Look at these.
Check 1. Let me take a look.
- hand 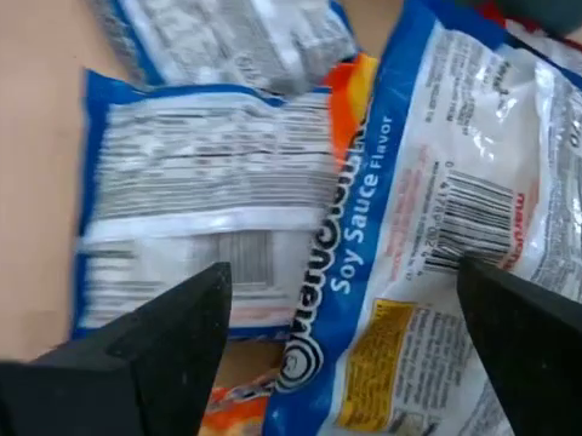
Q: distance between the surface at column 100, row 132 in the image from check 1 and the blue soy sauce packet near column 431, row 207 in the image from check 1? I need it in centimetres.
It's about 12.3 centimeters.
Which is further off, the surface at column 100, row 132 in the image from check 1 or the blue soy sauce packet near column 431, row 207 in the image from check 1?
Looks like the surface at column 100, row 132 in the image from check 1.
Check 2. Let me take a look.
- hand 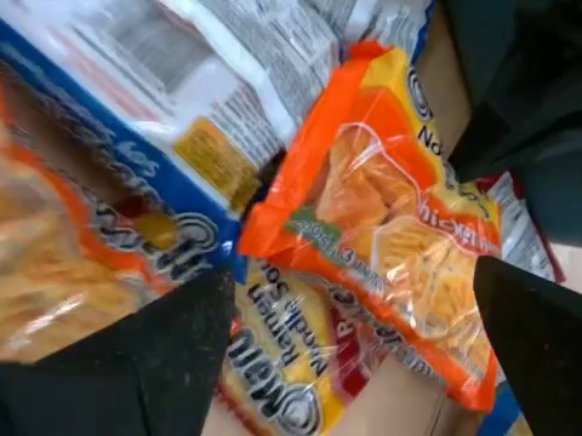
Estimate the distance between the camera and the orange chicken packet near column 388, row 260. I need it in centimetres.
Somewhere near 13.9 centimeters.
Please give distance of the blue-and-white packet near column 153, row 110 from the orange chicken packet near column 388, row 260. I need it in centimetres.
About 9.0 centimeters.
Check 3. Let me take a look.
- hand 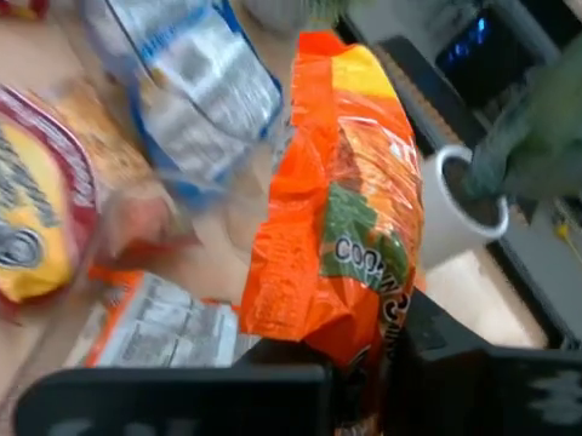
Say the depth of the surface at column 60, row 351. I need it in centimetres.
Close to 20.7 centimeters.
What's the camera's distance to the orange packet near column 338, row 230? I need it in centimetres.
It's 6.8 centimeters away.
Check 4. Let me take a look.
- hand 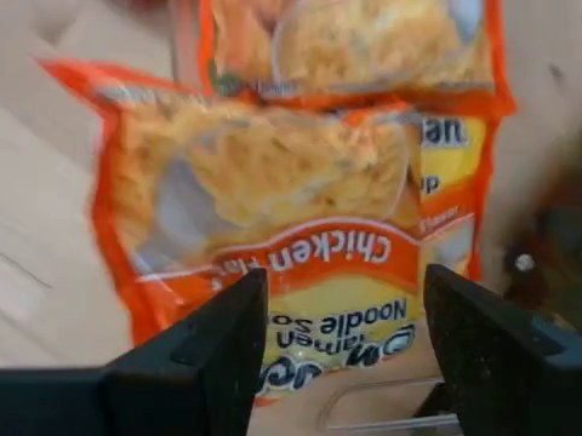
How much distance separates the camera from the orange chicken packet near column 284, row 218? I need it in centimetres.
The camera is 14.0 centimeters from the orange chicken packet near column 284, row 218.
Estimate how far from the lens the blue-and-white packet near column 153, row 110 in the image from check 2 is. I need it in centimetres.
Around 11.2 centimeters.
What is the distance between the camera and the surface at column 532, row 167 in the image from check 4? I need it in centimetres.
It's roughly 23.2 centimeters from the lens.
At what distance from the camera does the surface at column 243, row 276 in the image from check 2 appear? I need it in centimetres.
Its depth is about 13.6 centimeters.
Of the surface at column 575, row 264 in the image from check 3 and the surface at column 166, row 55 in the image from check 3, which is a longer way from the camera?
The surface at column 575, row 264 in the image from check 3 lies farther out.
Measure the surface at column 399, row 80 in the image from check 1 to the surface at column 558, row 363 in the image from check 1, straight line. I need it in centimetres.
~8.3 centimeters
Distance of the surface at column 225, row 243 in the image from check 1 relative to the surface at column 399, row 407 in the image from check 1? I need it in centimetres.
It comes to 7.2 centimeters.
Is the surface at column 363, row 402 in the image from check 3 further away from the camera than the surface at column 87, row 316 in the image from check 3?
nope
